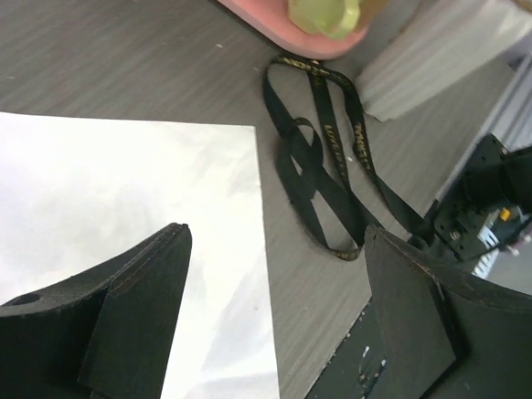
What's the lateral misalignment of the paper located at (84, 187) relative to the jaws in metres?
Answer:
left: 0.189 m
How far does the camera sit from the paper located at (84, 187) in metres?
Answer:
0.343 m
